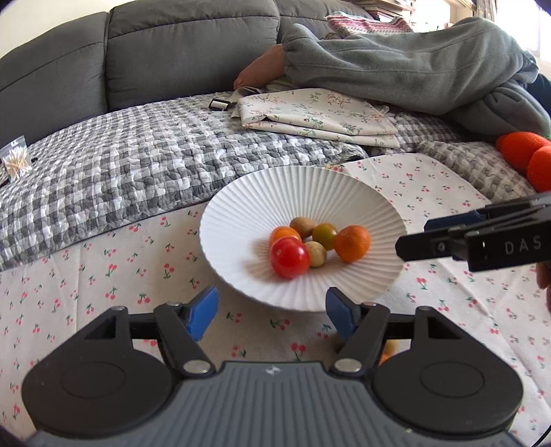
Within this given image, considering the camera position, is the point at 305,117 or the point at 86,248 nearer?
the point at 86,248

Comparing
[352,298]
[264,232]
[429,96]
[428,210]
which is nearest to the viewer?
[352,298]

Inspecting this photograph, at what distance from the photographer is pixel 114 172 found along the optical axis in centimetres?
30.9

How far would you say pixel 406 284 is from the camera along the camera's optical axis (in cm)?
24.2

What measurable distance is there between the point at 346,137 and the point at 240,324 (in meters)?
0.365

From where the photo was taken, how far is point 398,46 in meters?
0.490

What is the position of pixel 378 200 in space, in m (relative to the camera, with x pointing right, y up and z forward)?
(0.128, 0.036, 0.289)

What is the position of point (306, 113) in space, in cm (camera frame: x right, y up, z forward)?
(6.7, 23.1, 46.2)

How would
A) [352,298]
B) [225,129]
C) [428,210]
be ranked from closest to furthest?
[352,298] < [428,210] < [225,129]

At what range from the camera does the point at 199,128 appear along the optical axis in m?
0.413

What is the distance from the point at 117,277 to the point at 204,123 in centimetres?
31.3

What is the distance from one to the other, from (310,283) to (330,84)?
0.502m

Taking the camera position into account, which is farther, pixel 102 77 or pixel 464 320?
pixel 102 77

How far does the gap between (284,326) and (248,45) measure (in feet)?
2.648

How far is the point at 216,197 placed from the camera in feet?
0.937

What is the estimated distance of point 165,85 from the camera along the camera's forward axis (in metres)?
0.627

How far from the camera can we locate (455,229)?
0.115 m

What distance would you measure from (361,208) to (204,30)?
2.452 feet

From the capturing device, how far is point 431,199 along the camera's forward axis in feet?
1.140

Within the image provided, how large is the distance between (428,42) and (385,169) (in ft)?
1.565

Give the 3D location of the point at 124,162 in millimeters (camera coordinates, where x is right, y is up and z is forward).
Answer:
(-218, 101, 323)

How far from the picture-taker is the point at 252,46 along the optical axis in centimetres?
65.8

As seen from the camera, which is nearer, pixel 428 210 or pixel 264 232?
pixel 264 232
